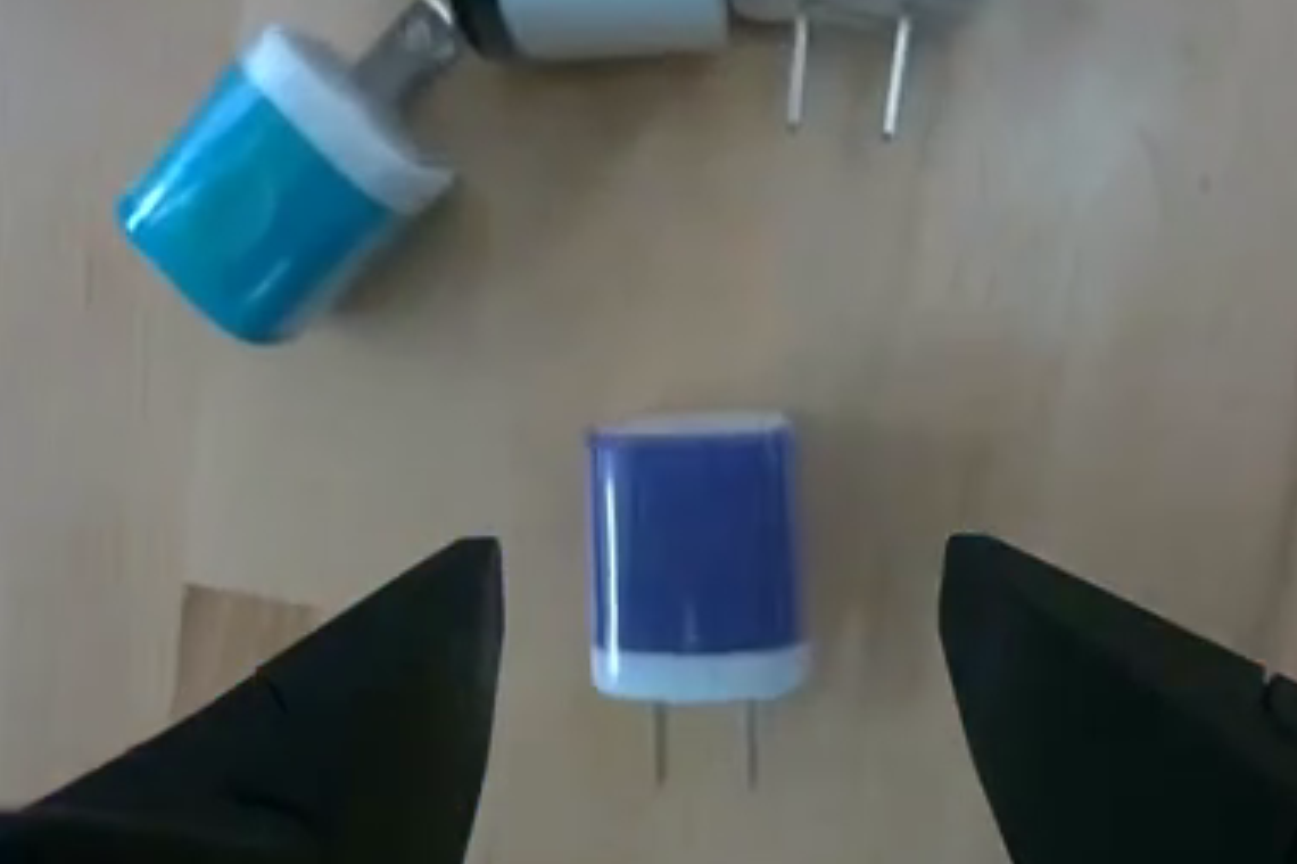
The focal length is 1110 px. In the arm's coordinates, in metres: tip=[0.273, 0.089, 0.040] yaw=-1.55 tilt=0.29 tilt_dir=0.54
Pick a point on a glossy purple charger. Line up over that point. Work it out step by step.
Glossy purple charger: at (691, 554)
Going straight down, the gripper lands at: (742, 520)
Error right in the image ≈ -0.006 m
Error up in the image ≈ -0.004 m
Image right, in the arm's axes = (cos(yaw), sin(yaw)) = (cos(-1.55), sin(-1.55)) = (0.021, -1.000)
Image up, in the arm's axes = (-sin(yaw), cos(yaw)) = (1.000, 0.021)
Move = error right × image right + error up × image up = -0.006 × (0.021, -1.000) + (-0.004) × (1.000, 0.021) = (-0.004, 0.006) m
Target = tip + move = (0.273, 0.089) + (-0.004, 0.006) = (0.269, 0.095) m
Length of the move = √((-0.004)² + 0.006²) = 0.007 m
Lined up to begin with (within 0.02 m)? 0.007 < 0.02, so yes
